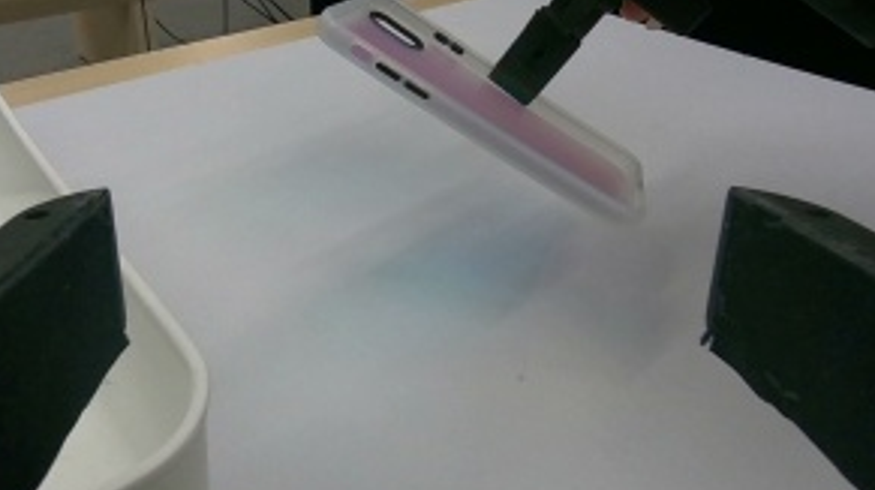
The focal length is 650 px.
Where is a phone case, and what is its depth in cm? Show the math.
Location: (401, 49)
Endpoints: (334, 4), (642, 208)
Apparent size = √((642 - 334)² + (208 - 4)²) = 369 px
Physical size ≈ 14.8 cm
Depth = focal length × physical size / apparent size = 650 × 14.8 / 369 = 26.1 cm
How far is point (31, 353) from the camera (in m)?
0.069
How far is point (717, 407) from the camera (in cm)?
24.7
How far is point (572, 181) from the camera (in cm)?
24.0
